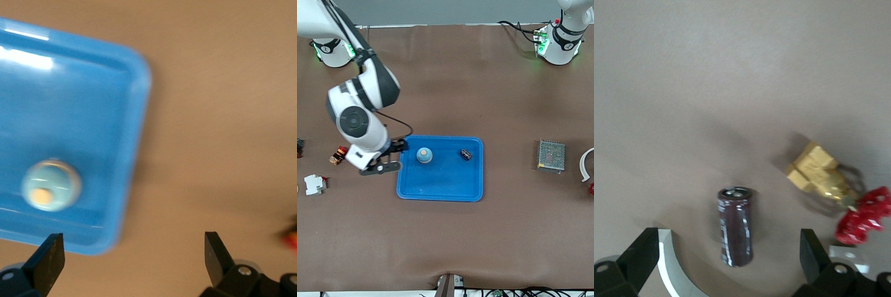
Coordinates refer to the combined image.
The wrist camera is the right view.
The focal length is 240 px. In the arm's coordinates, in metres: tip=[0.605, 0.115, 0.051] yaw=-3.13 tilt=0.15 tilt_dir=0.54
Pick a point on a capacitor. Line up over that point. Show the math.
Capacitor: pixel (736, 226)
Where the gripper would land: (736, 221)
Offset right in the image ≈ -0.001 m
Offset up in the image ≈ -0.005 m
Image right, in the arm's axes = (cos(yaw), sin(yaw)) = (cos(-3.13), sin(-3.13)) = (-1.000, -0.012)
Image up, in the arm's axes = (-sin(yaw), cos(yaw)) = (0.012, -1.000)
Move = offset right * image right + offset up * image up = -0.001 * (-1.000, -0.012) + (-0.005) * (0.012, -1.000) = (0.001, 0.005) m
Goal = tip + move = (0.605, 0.115) + (0.001, 0.005) = (0.606, 0.120) m
Length of the move = sqrt(0.001^2 + 0.005^2) = 0.005 m
Lined up already (within 0.02 m)? 0.005 < 0.02, so yes
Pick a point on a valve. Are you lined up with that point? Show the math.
Valve: pixel (835, 185)
Where the gripper would land: (736, 221)
Offset right in the image ≈ 0.075 m
Offset up in the image ≈ 0.032 m
Image right, in the arm's axes = (cos(yaw), sin(yaw)) = (cos(-3.13), sin(-3.13)) = (-1.000, -0.012)
Image up, in the arm's axes = (-sin(yaw), cos(yaw)) = (0.012, -1.000)
Move = offset right * image right + offset up * image up = 0.075 * (-1.000, -0.012) + 0.032 * (0.012, -1.000) = (-0.075, -0.033) m
Goal = tip + move = (0.605, 0.115) + (-0.075, -0.033) = (0.530, 0.082) m
Length of the move = sqrt((-0.075)^2 + (-0.033)^2) = 0.082 m
Lined up (within 0.02 m)? 0.082 >= 0.02, so no
